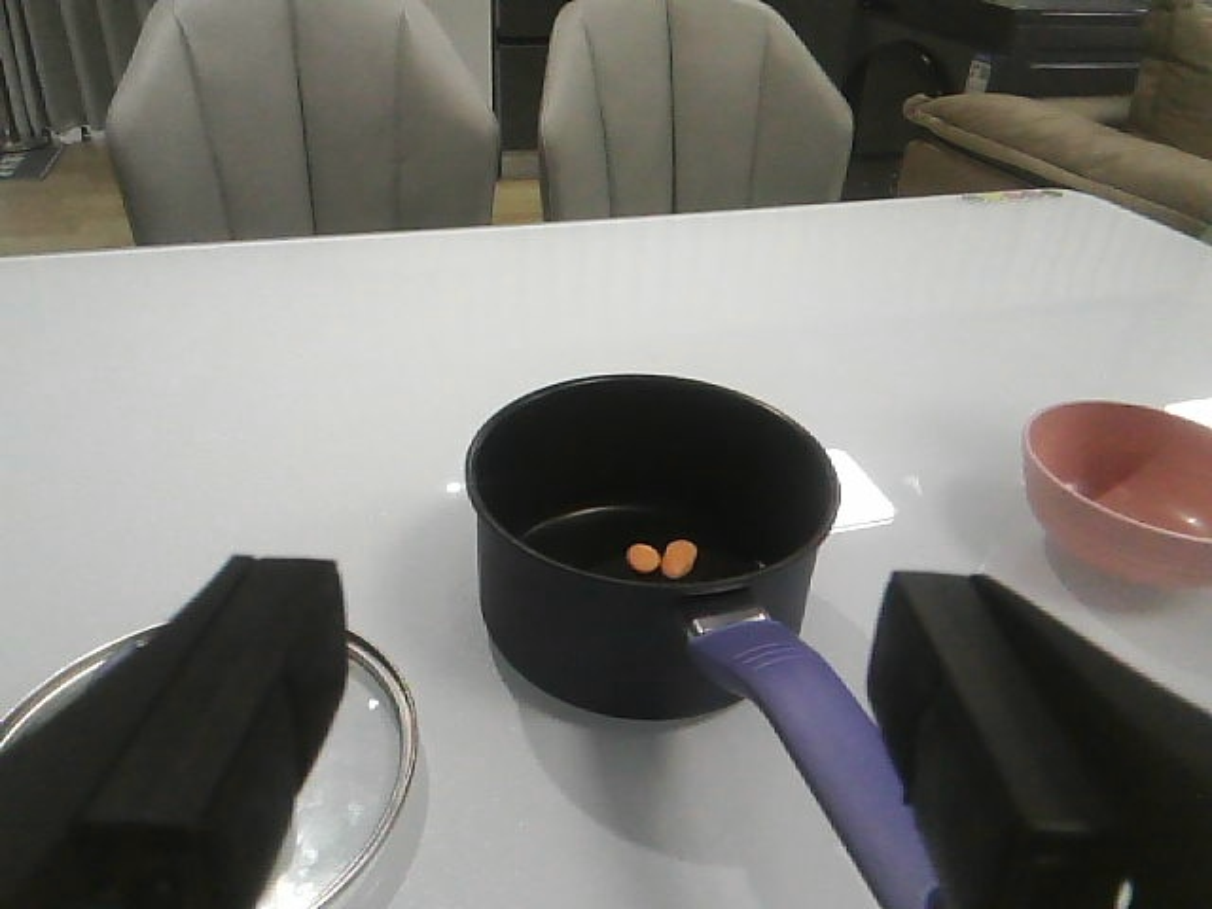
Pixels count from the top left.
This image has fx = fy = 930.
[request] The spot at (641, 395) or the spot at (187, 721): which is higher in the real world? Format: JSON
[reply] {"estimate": "spot at (187, 721)"}
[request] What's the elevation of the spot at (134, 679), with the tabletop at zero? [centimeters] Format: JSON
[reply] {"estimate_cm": 26.1}
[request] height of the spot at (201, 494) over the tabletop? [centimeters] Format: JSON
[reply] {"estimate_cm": 0.0}
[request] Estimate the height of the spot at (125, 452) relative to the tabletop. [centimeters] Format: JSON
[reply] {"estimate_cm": 0.0}
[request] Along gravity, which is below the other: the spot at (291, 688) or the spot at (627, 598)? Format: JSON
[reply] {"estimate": "spot at (627, 598)"}
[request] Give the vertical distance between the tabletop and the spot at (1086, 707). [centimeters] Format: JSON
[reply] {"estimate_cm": 26.5}
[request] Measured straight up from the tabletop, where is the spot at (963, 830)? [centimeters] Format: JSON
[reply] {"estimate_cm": 25.4}
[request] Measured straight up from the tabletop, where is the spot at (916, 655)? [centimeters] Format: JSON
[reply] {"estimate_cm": 25.6}
